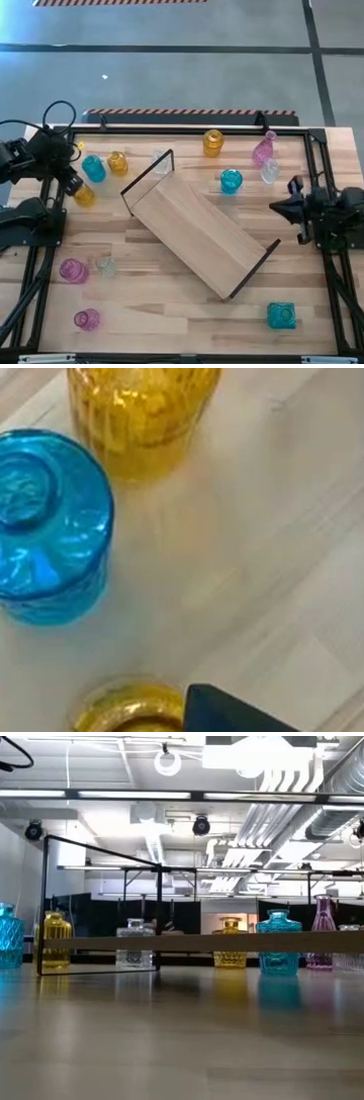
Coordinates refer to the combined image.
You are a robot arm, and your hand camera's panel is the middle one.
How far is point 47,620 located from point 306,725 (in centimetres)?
12.7

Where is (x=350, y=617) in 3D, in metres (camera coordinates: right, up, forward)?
(0.075, -0.032, 0.294)

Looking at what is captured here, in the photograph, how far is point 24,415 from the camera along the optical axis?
29.7 centimetres

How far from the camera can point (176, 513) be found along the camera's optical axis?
29.6cm

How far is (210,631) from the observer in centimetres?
28.4

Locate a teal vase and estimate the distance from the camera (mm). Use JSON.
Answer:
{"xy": [28, 521], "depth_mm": 190}

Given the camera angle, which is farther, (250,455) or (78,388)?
(250,455)

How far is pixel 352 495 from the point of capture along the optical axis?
0.31 m

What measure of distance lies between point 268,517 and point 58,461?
0.13 meters

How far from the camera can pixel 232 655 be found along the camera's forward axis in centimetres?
28.3

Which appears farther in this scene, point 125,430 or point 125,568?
point 125,568

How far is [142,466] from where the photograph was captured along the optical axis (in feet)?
0.91

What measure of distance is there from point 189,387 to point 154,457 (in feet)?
0.16

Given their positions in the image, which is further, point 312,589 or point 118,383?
point 312,589

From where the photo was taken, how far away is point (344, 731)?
0.924ft

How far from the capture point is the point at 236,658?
11.13 inches

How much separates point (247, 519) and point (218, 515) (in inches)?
0.54

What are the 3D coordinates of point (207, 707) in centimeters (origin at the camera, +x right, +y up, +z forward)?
(0.4, -2.5, 9.6)
